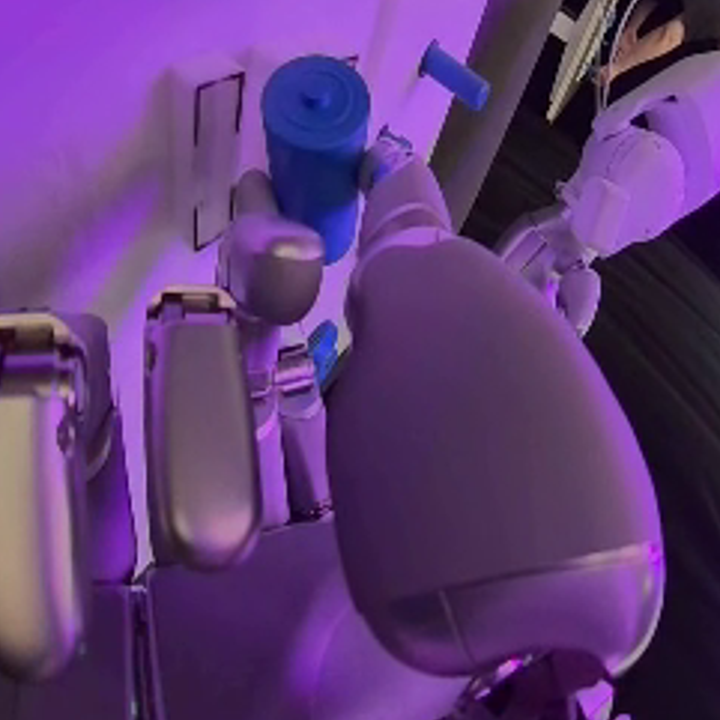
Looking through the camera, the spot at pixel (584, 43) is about 117.0 cm away.
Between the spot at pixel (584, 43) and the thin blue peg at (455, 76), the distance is 147.8 cm.
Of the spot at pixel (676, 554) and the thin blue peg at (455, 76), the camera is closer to the thin blue peg at (455, 76).
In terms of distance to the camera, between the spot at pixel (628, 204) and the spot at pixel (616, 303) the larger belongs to the spot at pixel (616, 303).
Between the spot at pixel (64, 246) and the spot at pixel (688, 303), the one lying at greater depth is the spot at pixel (688, 303).
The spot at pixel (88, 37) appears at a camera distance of 7.2 cm.
